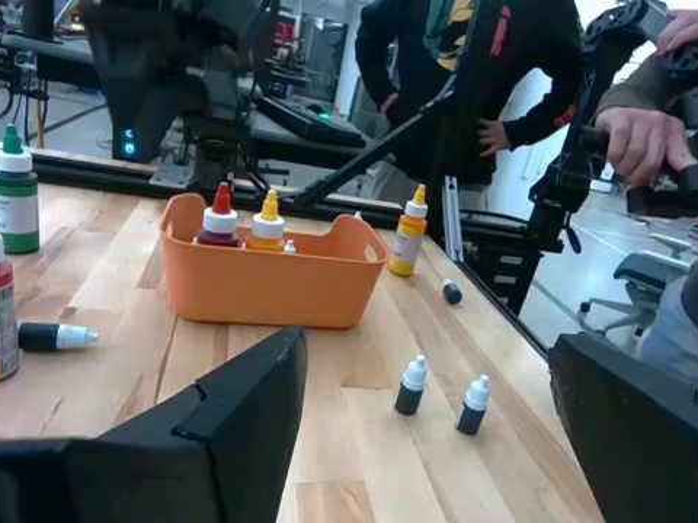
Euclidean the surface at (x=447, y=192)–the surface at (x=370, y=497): 55.9 cm.
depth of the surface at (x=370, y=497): 31.0 cm.
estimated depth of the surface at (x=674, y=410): 6.4 cm.
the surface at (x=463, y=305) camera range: 57.2 cm.
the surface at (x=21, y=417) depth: 31.8 cm.
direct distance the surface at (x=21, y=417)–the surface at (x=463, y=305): 43.5 cm.
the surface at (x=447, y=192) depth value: 77.5 cm.
